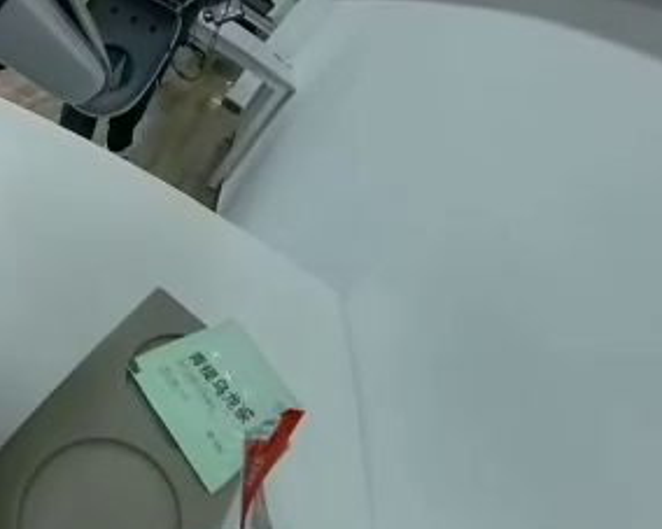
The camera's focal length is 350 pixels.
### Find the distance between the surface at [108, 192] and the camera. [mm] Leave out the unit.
350

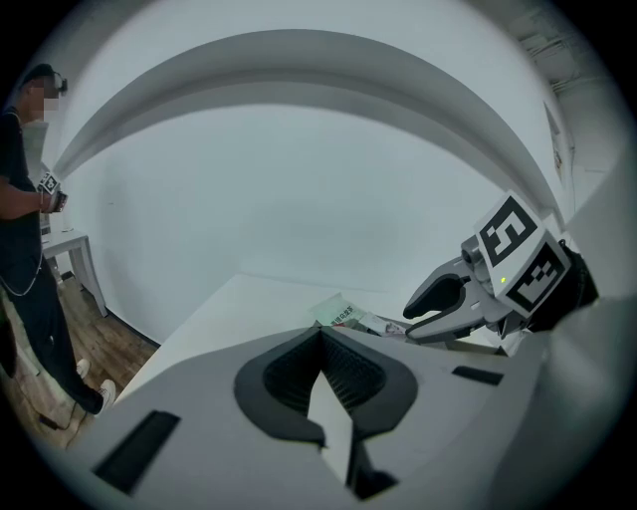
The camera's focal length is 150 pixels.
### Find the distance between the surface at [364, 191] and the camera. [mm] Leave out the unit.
421

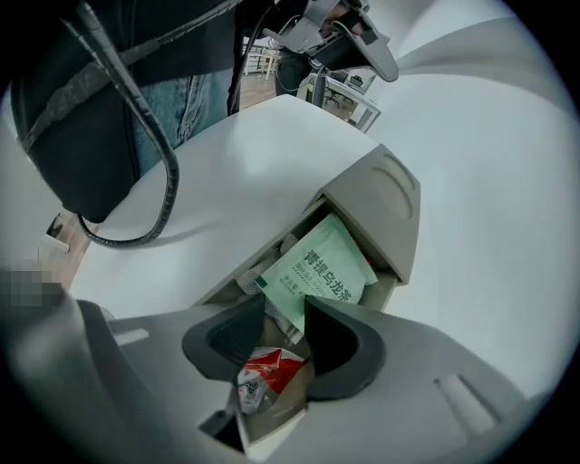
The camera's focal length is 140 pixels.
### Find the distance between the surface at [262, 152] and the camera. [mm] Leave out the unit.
208

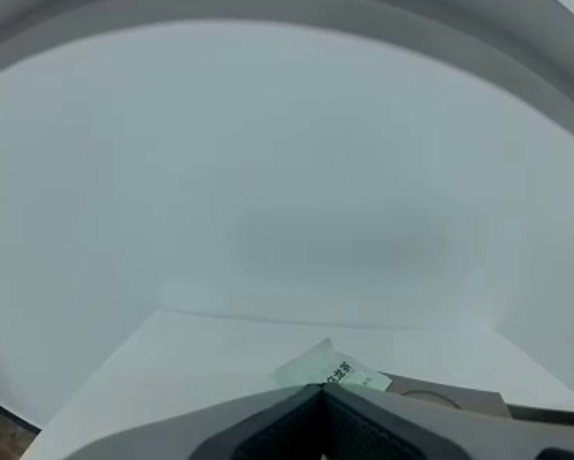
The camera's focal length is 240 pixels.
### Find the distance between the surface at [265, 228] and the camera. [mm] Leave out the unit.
439

